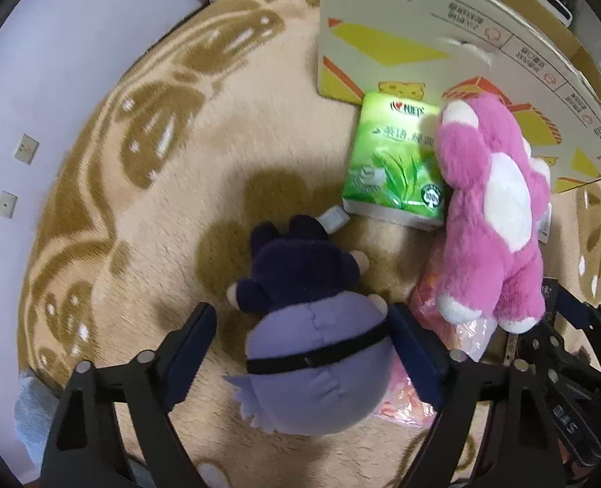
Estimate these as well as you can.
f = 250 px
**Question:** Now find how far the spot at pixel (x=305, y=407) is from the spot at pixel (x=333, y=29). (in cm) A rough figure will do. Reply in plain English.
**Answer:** A straight line from the spot at pixel (x=333, y=29) to the spot at pixel (x=305, y=407) would be 16 cm long.

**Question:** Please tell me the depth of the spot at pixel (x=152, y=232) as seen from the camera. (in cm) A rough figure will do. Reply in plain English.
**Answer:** The spot at pixel (x=152, y=232) has a depth from the camera of 14 cm.

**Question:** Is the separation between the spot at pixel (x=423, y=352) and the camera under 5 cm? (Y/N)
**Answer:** N

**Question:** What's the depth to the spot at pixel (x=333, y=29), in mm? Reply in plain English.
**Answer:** The depth of the spot at pixel (x=333, y=29) is 82 mm.

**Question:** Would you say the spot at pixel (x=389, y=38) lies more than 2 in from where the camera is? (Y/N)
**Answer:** Y

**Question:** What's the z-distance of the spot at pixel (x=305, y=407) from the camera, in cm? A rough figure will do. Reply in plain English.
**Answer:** In camera coordinates, the spot at pixel (x=305, y=407) has a depth of 8 cm.

